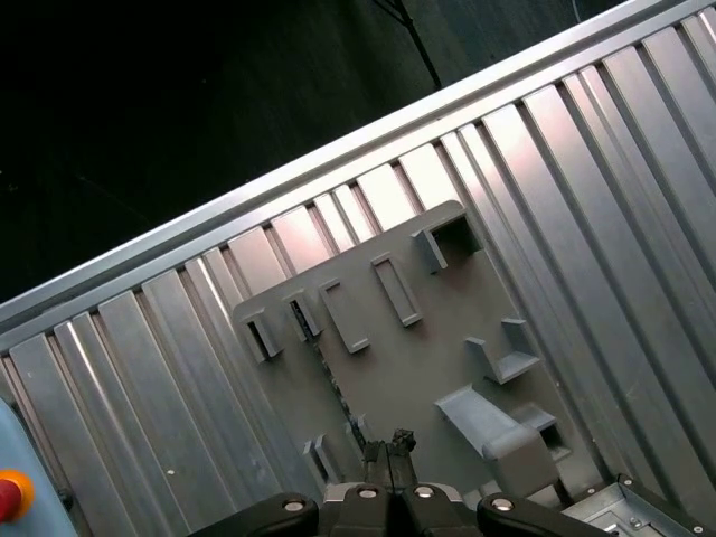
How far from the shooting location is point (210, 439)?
358 mm

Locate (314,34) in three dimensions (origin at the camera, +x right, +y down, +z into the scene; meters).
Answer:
(-0.115, -0.669, 1.225)

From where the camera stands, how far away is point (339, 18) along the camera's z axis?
122.8 centimetres

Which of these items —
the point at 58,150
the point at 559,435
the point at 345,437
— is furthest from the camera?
the point at 58,150

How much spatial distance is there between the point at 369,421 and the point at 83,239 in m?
1.125

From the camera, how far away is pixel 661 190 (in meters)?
0.375

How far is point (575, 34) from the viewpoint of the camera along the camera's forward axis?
38.0 cm

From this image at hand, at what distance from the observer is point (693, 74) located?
379mm

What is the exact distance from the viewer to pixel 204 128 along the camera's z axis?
1199 millimetres

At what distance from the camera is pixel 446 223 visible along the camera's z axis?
328mm

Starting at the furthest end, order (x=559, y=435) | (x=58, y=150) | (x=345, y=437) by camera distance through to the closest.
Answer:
(x=58, y=150) → (x=345, y=437) → (x=559, y=435)

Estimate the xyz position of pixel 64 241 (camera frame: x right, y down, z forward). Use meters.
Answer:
(-0.782, -0.089, 1.176)

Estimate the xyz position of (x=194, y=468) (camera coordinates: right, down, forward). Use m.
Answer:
(-0.131, 0.157, 0.356)

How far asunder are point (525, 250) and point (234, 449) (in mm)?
290

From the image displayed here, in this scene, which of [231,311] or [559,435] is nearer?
[559,435]

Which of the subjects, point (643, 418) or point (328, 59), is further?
point (328, 59)

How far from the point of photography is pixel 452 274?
36.2 centimetres

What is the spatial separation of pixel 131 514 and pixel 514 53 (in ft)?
4.333

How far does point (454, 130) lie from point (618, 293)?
0.196 meters

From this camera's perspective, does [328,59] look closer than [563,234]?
No

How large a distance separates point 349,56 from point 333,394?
1.109 metres

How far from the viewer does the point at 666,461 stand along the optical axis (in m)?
0.363

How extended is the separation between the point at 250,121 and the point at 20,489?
1.054 metres
